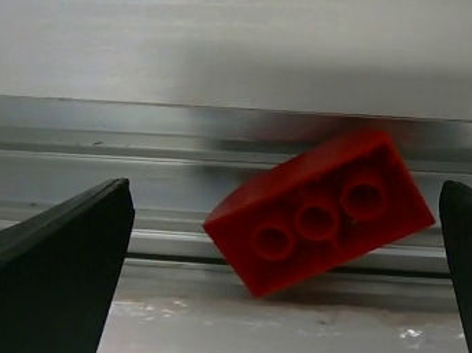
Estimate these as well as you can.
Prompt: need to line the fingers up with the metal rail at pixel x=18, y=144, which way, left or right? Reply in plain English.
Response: Left, that's it.

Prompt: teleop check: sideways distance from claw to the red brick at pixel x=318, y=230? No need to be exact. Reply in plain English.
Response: That's 0.01 metres to the right.

